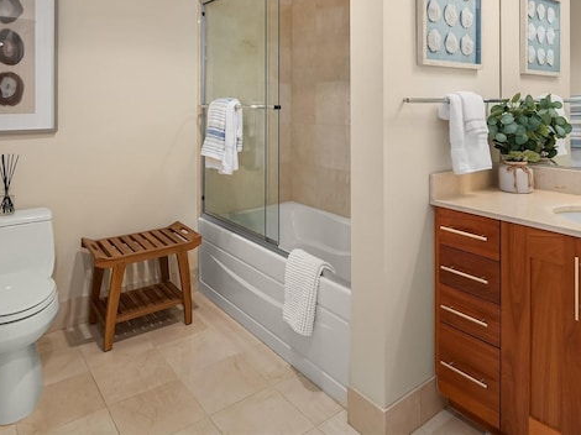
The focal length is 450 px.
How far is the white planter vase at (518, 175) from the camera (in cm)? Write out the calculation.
Edges: (498, 178), (534, 178)
Physical span ≈ 16.5 cm
Apparent span = 534 - 498 = 36 px
Depth = focal length × physical span / apparent span = 450 × 16.5 / 36 = 206.2 cm
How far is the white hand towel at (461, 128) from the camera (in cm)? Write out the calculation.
Edges: (459, 91), (469, 174)
Physical span ≈ 33.8 cm
Apparent span = √((469 - 459)² + (174 - 91)²) = 84 px
Depth = focal length × physical span / apparent span = 450 × 33.8 / 84 = 181.1 cm
